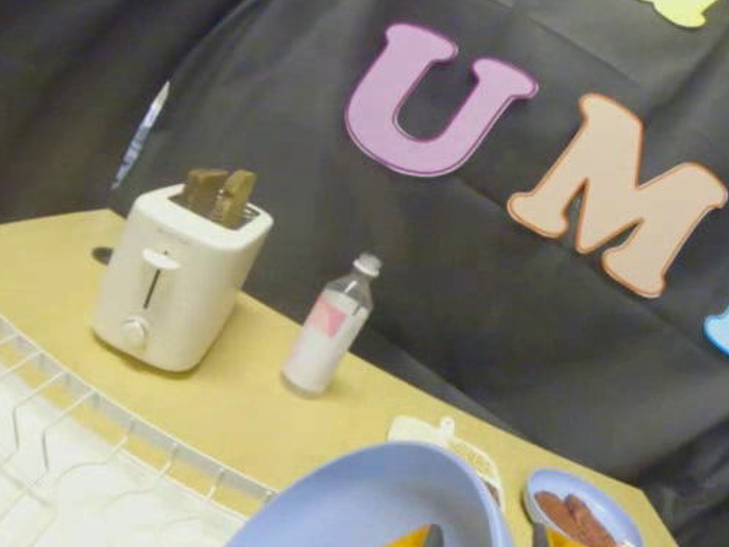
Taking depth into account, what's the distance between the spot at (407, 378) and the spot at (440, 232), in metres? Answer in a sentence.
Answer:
The segment joining the spot at (407, 378) and the spot at (440, 232) has a length of 0.340 m.
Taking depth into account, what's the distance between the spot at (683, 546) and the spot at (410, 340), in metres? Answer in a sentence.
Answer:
The segment joining the spot at (683, 546) and the spot at (410, 340) has a length of 0.928 m.
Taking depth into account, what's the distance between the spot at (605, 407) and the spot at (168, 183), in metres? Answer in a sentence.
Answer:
The segment joining the spot at (605, 407) and the spot at (168, 183) has a length of 1.084 m.
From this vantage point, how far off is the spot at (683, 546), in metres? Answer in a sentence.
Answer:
The distance from the camera to the spot at (683, 546) comes out to 0.791 m.
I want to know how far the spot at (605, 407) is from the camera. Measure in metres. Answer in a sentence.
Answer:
Seen from the camera, the spot at (605, 407) lies at a depth of 0.833 m.
